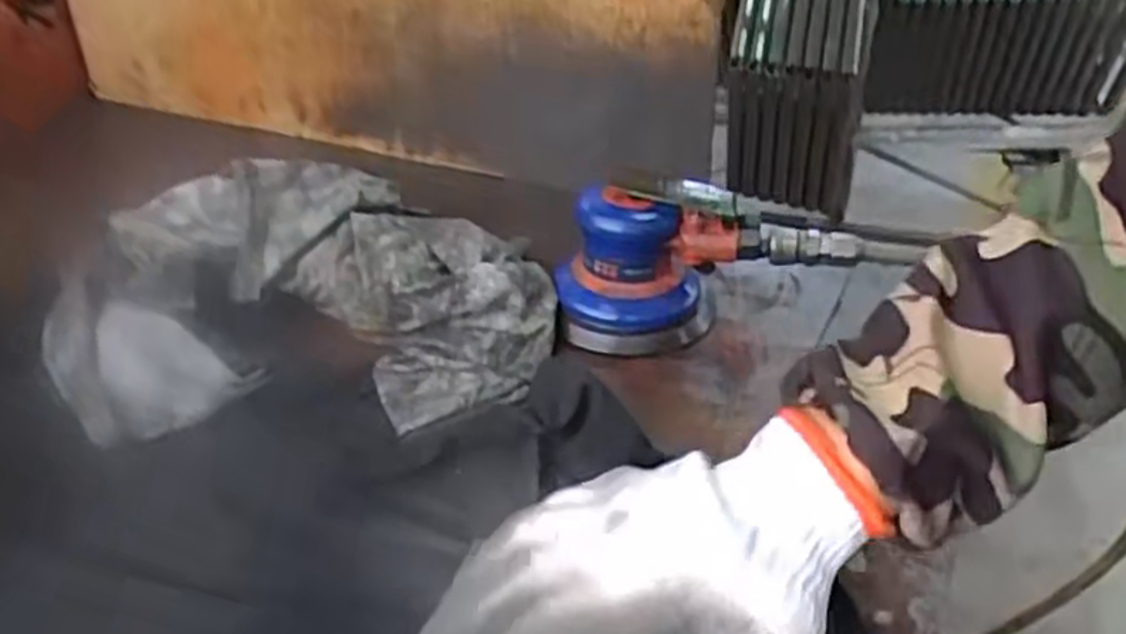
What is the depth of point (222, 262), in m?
0.57
